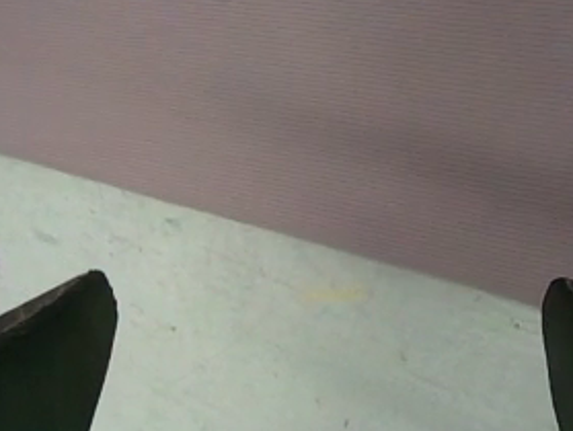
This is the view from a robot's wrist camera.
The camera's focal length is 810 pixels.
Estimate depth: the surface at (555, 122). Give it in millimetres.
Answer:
210 millimetres.
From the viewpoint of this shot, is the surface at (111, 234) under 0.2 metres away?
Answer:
No.
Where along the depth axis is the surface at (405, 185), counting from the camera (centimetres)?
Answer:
23.5 centimetres.
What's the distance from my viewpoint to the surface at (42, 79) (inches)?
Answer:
11.5 inches.
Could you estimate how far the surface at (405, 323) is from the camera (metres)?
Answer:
0.246 metres.
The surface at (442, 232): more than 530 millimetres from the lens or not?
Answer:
No.
